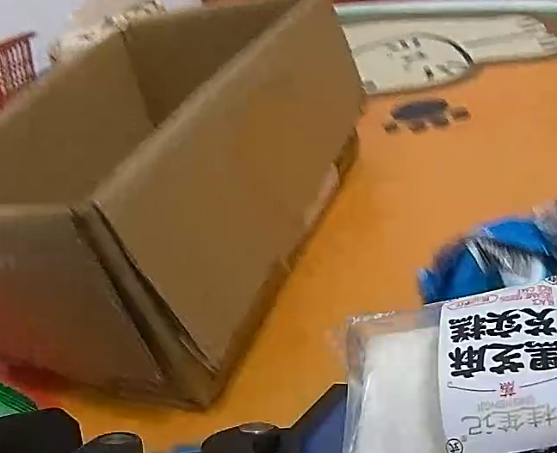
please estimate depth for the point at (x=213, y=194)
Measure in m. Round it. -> It's about 0.24 m away.
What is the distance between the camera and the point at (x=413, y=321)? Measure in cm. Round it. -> About 14 cm.
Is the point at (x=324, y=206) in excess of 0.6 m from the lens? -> Nope.
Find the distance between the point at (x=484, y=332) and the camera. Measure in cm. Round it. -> Its depth is about 13 cm.
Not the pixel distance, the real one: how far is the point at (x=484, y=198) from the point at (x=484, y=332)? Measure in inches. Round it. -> They're about 7 in apart.
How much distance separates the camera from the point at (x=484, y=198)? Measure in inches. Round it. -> It's roughly 12 in from the lens.
